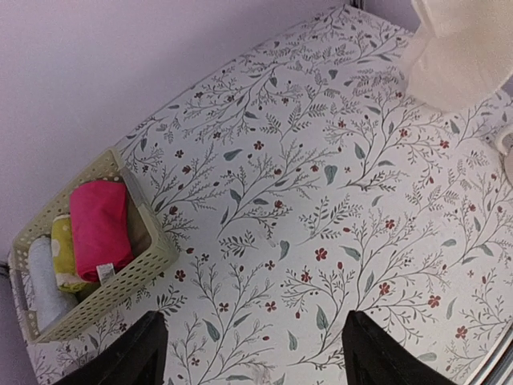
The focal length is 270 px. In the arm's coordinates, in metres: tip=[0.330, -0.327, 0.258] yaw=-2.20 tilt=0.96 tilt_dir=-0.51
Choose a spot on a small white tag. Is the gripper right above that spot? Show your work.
Small white tag: pixel (106, 270)
Going straight down, the gripper lands at: (289, 326)
Error right in the picture ≈ -0.247 m
Error up in the picture ≈ 0.062 m
Picture right, in the arm's axes = (cos(yaw), sin(yaw)) = (cos(-2.20), sin(-2.20)) = (-0.589, -0.808)
Picture up, in the arm's axes = (-sin(yaw), cos(yaw)) = (0.808, -0.589)
Move = error right × picture right + error up × picture up = -0.247 × (-0.589, -0.808) + 0.062 × (0.808, -0.589) = (0.196, 0.163) m
Goal = tip + move = (0.330, -0.327) + (0.196, 0.163) = (0.526, -0.164) m
Length of the move = √(0.196² + 0.163²) = 0.255 m
Lined up (within 0.02 m)? 0.255 ≥ 0.02, so no
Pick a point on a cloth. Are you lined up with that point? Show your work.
Cloth: pixel (98, 202)
Going straight down, the gripper lands at: (289, 326)
Error right in the picture ≈ -0.276 m
Error up in the picture ≈ 0.164 m
Picture right, in the arm's axes = (cos(yaw), sin(yaw)) = (cos(-2.20), sin(-2.20)) = (-0.589, -0.808)
Picture up, in the arm's axes = (-sin(yaw), cos(yaw)) = (0.808, -0.589)
Move = error right × picture right + error up × picture up = -0.276 × (-0.589, -0.808) + 0.164 × (0.808, -0.589) = (0.295, 0.126) m
Goal = tip + move = (0.330, -0.327) + (0.295, 0.126) = (0.625, -0.201) m
Length of the move = √(0.295² + 0.126²) = 0.321 m
Lined up (within 0.02 m)? 0.321 ≥ 0.02, so no
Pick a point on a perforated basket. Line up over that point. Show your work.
Perforated basket: pixel (161, 254)
Going straight down, the gripper lands at: (289, 326)
Error right in the picture ≈ -0.157 m
Error up in the picture ≈ 0.087 m
Picture right, in the arm's axes = (cos(yaw), sin(yaw)) = (cos(-2.20), sin(-2.20)) = (-0.589, -0.808)
Picture up, in the arm's axes = (-sin(yaw), cos(yaw)) = (0.808, -0.589)
Move = error right × picture right + error up × picture up = -0.157 × (-0.589, -0.808) + 0.087 × (0.808, -0.589) = (0.163, 0.076) m
Goal = tip + move = (0.330, -0.327) + (0.163, 0.076) = (0.493, -0.251) m
Length of the move = √(0.163² + 0.076²) = 0.180 m
Lined up before moving (within 0.02 m)? 0.180 ≥ 0.02, so no
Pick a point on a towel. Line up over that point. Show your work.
Towel: pixel (70, 282)
Going straight down, the gripper lands at: (289, 326)
Error right in the picture ≈ -0.330 m
Error up in the picture ≈ 0.039 m
Picture right, in the arm's axes = (cos(yaw), sin(yaw)) = (cos(-2.20), sin(-2.20)) = (-0.589, -0.808)
Picture up, in the arm's axes = (-sin(yaw), cos(yaw)) = (0.808, -0.589)
Move = error right × picture right + error up × picture up = -0.330 × (-0.589, -0.808) + 0.039 × (0.808, -0.589) = (0.226, 0.244) m
Goal = tip + move = (0.330, -0.327) + (0.226, 0.244) = (0.556, -0.083) m
Length of the move = √(0.226² + 0.244²) = 0.333 m
Lined up before moving (within 0.02 m)? 0.333 ≥ 0.02, so no
